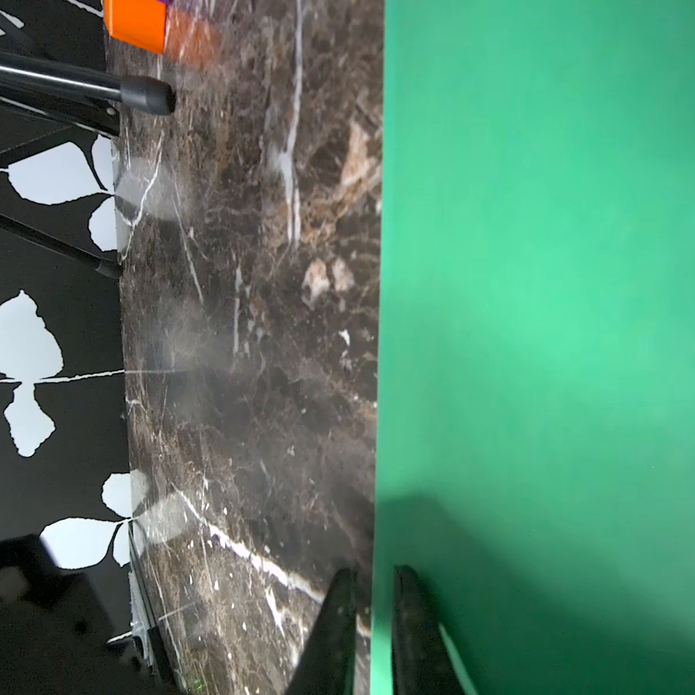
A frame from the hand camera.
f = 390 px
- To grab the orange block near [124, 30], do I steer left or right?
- left
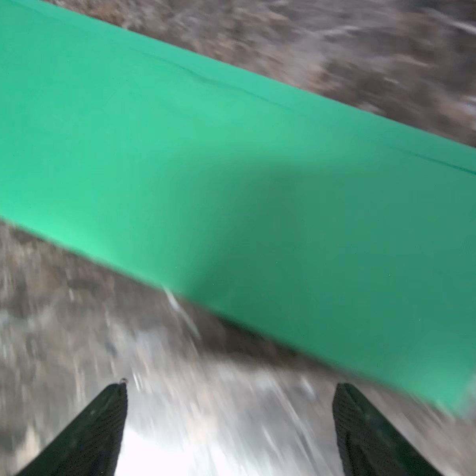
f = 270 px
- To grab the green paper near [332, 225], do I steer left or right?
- right
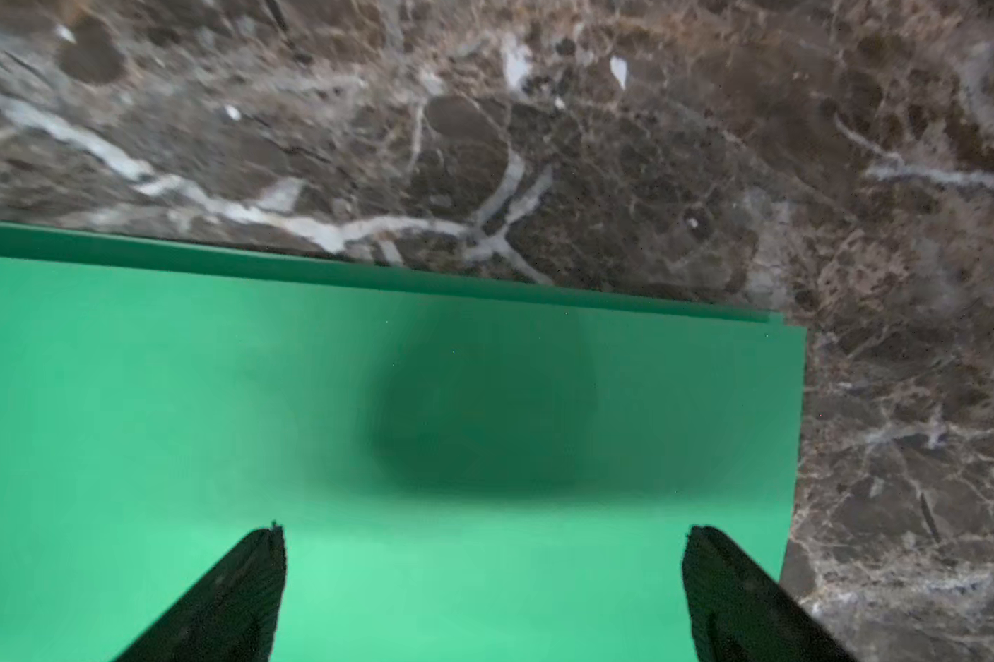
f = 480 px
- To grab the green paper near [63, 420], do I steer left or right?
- left
